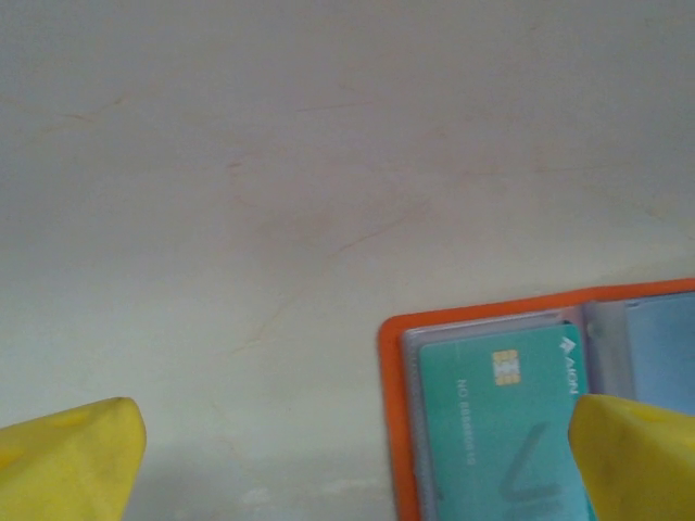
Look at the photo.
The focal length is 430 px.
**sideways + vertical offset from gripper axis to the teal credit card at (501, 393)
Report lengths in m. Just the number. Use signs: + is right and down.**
(0.047, 0.026)

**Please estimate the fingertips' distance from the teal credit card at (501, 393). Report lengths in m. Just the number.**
0.065

